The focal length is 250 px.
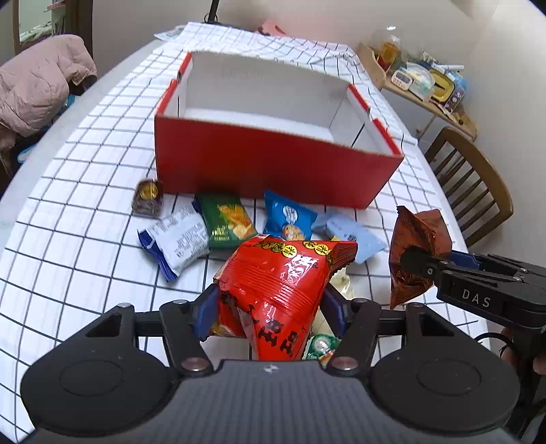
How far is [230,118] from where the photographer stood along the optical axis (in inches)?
15.81

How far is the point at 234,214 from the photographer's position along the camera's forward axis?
0.259 m

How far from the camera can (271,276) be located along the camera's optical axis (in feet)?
0.404

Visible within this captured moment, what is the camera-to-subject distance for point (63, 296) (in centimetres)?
18.3

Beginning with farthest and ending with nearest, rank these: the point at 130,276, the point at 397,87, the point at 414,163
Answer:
the point at 397,87, the point at 414,163, the point at 130,276

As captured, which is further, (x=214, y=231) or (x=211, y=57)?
(x=211, y=57)

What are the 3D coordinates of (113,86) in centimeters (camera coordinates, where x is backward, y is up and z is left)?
(-39.5, 29.1, 32.4)

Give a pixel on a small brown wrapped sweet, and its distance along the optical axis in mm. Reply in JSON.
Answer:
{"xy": [148, 198], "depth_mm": 244}

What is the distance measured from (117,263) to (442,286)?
284 mm

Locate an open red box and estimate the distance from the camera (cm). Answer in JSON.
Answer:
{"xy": [273, 164], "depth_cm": 25.9}

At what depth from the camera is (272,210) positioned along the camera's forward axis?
0.271m

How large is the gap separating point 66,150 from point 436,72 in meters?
1.299

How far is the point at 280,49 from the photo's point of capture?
0.707m

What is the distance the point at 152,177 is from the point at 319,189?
20.8 cm

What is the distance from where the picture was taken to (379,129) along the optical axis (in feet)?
1.018

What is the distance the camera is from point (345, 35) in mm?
850

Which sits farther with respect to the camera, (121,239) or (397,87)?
(397,87)

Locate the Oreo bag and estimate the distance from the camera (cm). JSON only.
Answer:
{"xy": [413, 231], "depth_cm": 18.5}

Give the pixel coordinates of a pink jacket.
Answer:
(37,89)

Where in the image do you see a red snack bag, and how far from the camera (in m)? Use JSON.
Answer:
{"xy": [283, 283], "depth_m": 0.120}

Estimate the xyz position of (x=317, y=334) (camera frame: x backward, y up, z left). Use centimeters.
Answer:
(-21.4, -9.6, -4.2)

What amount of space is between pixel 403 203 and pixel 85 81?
3.885 feet
